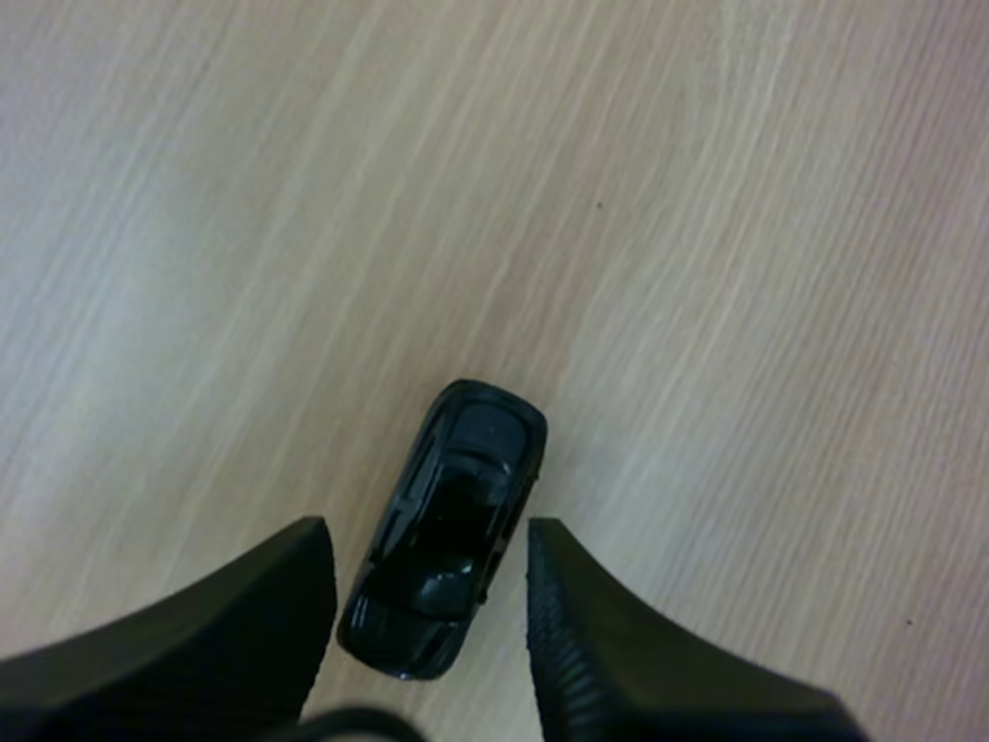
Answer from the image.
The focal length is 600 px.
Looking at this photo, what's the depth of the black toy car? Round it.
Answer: 13cm.
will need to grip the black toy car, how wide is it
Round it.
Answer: 3cm.
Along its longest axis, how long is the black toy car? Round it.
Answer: 7cm.
